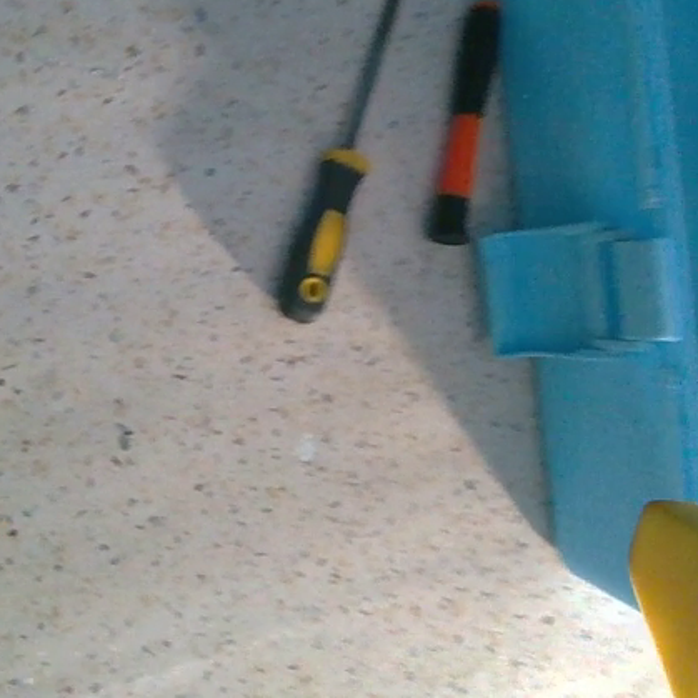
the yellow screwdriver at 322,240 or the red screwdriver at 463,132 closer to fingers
the yellow screwdriver
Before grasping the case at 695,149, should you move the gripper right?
yep
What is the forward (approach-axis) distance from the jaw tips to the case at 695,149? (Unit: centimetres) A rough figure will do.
approximately 23 cm
